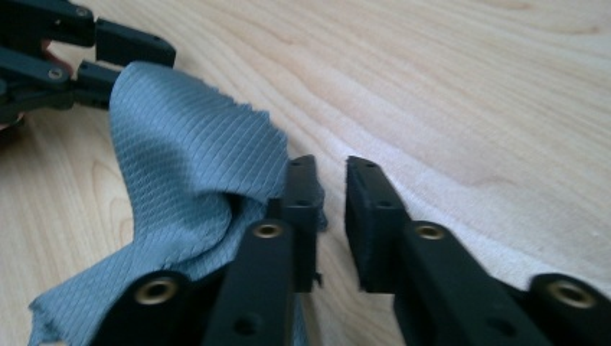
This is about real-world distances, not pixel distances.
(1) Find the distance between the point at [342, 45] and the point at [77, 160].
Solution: 0.163m
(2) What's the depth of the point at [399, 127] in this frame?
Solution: 0.144m
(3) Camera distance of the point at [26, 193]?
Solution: 0.169m
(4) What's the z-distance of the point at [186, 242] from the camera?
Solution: 0.111m
